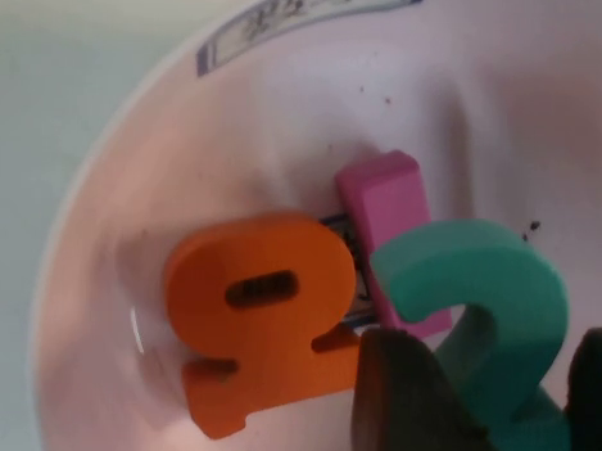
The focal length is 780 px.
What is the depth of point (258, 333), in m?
0.15
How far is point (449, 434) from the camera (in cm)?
8.2
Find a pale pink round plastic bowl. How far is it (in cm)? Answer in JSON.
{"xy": [180, 140], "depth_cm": 15.4}
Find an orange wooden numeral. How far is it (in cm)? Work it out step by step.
Location: (257, 314)
Opposite edges: (244, 220), (286, 403)
Apparent span = √((286 - 244)² + (403 - 220)²) = 188 px
True span ≈ 3.7 cm
Depth = focal length · true span / apparent span = 780 · 3.7 / 188 = 15.4 cm
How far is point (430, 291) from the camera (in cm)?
11.1
